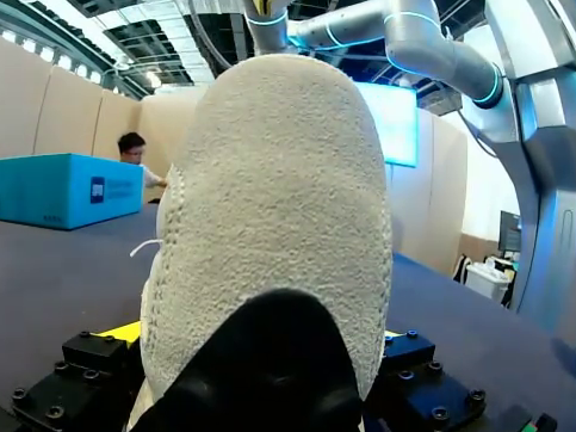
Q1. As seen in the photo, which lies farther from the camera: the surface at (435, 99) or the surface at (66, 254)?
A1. the surface at (435, 99)

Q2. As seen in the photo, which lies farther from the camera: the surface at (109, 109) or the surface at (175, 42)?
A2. the surface at (175, 42)

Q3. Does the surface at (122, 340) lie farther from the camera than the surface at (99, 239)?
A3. no

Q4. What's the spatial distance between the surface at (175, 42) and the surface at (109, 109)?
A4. ~2161 millimetres

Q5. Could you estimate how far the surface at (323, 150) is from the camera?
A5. ~59 millimetres

